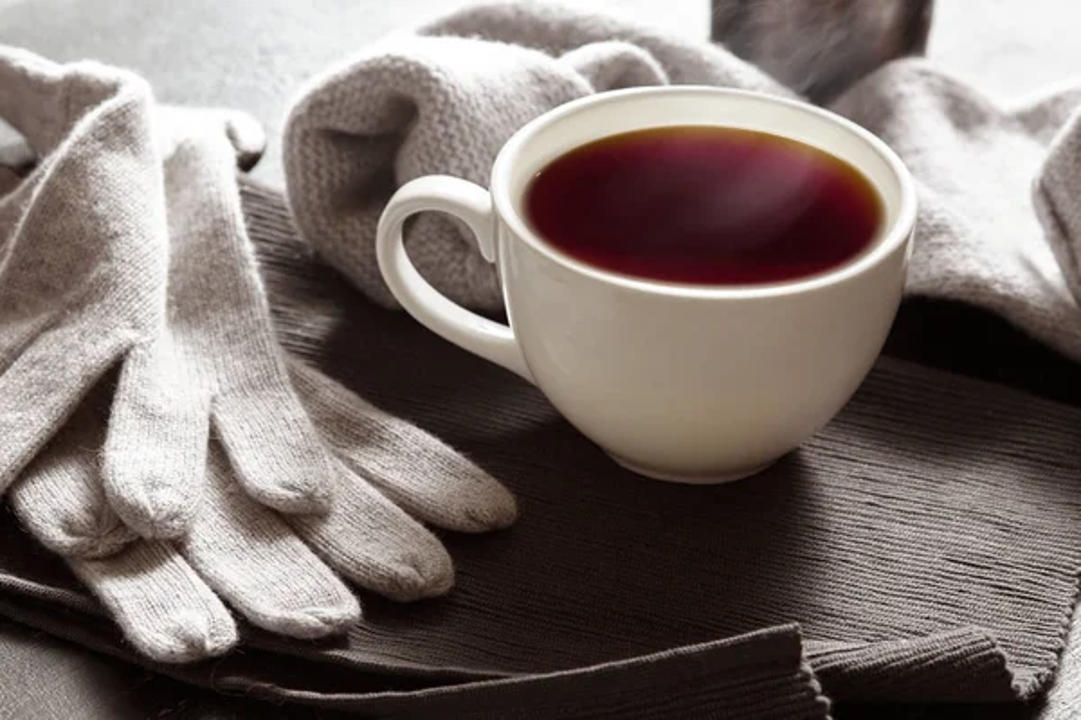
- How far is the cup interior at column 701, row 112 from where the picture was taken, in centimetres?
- 53.5 centimetres.
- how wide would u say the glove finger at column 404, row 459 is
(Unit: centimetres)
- 1.8 centimetres.
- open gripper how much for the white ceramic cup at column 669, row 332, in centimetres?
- 8.7 centimetres.
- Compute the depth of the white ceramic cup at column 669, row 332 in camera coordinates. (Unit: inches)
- 18.7 inches.
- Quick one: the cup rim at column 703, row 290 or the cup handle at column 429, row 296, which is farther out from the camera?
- The cup handle.
